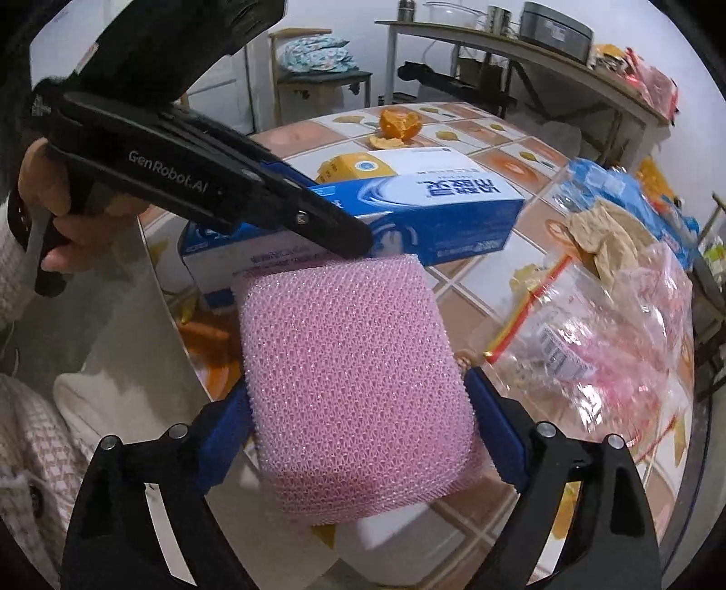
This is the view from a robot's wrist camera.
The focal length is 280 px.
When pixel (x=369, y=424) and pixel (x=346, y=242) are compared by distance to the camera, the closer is pixel (x=369, y=424).
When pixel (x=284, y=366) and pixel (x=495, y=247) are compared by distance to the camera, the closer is pixel (x=284, y=366).
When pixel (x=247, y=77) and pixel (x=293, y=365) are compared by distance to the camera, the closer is pixel (x=293, y=365).
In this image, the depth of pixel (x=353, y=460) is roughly 0.086 m.
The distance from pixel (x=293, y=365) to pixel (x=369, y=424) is 0.035 m.
